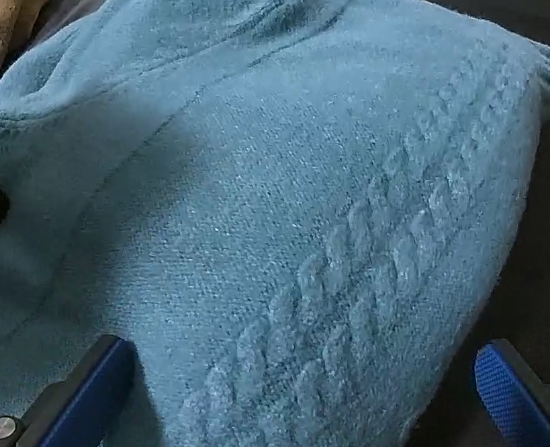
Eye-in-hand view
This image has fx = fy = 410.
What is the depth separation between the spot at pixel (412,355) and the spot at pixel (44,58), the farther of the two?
8.7 cm.
